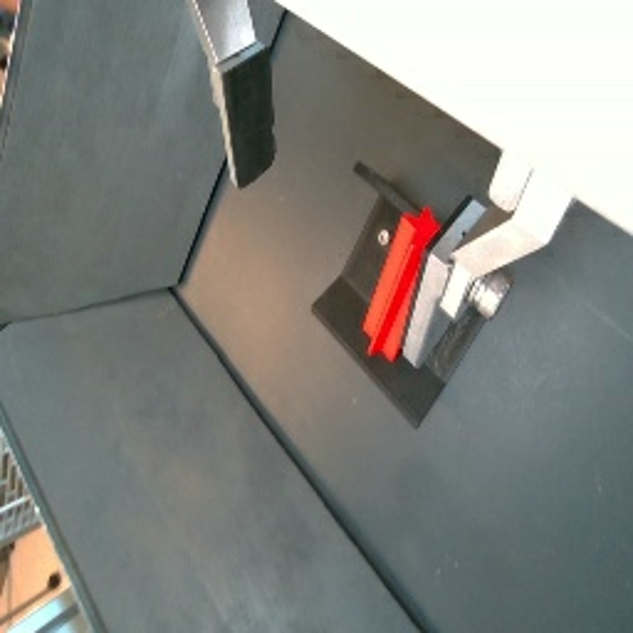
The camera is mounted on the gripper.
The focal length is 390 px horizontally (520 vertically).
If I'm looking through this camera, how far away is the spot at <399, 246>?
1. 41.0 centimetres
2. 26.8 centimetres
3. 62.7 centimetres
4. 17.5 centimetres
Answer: 2. 26.8 centimetres
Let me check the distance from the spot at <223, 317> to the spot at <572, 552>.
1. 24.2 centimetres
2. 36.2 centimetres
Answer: 2. 36.2 centimetres
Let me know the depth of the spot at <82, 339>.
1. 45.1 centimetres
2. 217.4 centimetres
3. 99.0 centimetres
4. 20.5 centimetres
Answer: 1. 45.1 centimetres
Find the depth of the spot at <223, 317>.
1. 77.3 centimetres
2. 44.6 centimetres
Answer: 2. 44.6 centimetres
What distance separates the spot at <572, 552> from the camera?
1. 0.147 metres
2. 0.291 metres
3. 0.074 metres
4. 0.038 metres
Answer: 2. 0.291 metres
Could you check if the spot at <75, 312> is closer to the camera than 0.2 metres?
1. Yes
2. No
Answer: 2. No
